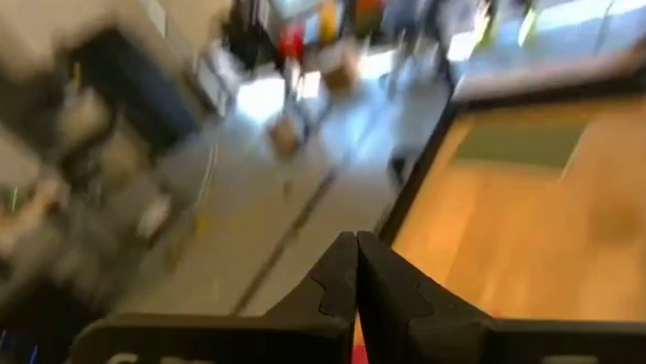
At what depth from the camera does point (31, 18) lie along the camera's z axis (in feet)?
8.790

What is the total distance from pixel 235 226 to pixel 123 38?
194.6 cm

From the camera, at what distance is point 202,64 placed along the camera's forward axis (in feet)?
10.818

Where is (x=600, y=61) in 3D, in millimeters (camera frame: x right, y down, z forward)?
(494, -213, 630)

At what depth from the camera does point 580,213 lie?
44.6 cm

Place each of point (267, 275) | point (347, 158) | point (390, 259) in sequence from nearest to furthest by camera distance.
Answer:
point (390, 259) → point (267, 275) → point (347, 158)

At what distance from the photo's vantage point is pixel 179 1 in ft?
10.164

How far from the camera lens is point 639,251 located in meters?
0.380

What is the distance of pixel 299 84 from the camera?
3258 millimetres

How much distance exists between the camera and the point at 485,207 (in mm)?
523

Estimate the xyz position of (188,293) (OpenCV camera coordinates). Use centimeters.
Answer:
(-82.3, 68.1, 214.9)

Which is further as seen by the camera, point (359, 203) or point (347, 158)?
point (347, 158)

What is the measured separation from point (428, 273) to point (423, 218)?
0.108 m

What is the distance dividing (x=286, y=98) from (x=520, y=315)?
3.128m

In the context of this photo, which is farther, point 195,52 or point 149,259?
point 195,52

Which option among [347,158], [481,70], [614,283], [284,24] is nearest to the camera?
[614,283]

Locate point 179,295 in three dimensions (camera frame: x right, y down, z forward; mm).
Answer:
(-896, 705, 2179)

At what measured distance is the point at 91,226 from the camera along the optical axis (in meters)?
2.507

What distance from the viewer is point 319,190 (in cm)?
242.2

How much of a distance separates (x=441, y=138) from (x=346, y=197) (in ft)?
5.008

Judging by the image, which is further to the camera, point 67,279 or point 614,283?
point 67,279

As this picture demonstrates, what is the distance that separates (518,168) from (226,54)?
3.199m

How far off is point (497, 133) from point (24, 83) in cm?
334.7
